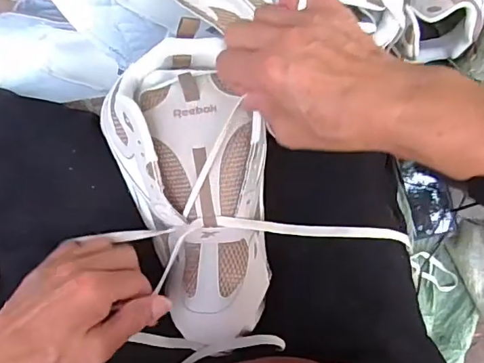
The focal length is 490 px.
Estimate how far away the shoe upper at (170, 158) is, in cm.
40.1
